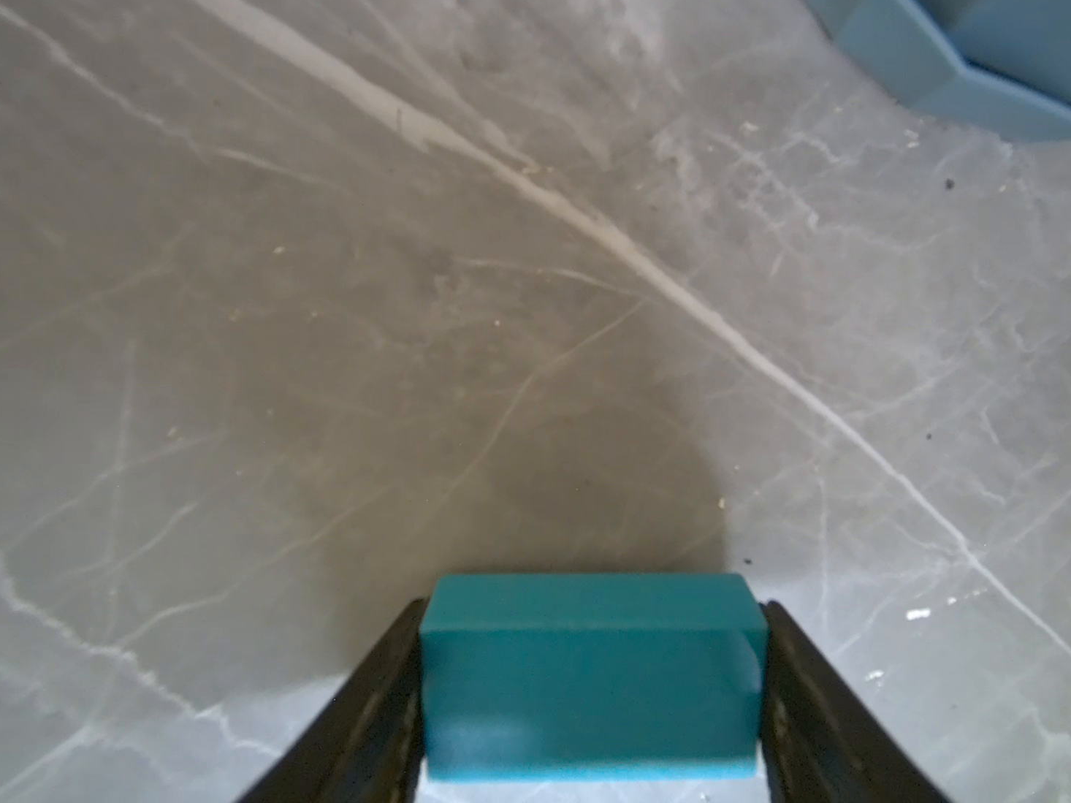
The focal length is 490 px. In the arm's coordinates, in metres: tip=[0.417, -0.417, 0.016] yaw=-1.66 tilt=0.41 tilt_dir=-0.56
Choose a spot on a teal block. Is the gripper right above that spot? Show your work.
Teal block: at (588, 676)
Going straight down, the gripper lands at: (585, 627)
Gap right in the picture ≈ -0.002 m
Gap up in the picture ≈ 0.001 m
Picture right, in the arm's axes = (cos(yaw), sin(yaw)) = (cos(-1.66), sin(-1.66)) = (-0.089, -0.996)
Picture up, in the arm's axes = (-sin(yaw), cos(yaw)) = (0.996, -0.089)
Move = gap right × picture right + gap up × picture up = -0.002 × (-0.089, -0.996) + 0.001 × (0.996, -0.089) = (0.001, 0.002) m
Target = tip + move = (0.417, -0.417) + (0.001, 0.002) = (0.418, -0.415) m
Length of the move = √(0.001² + 0.002²) = 0.002 m
Lined up (within 0.02 m)? 0.002 < 0.02, so yes
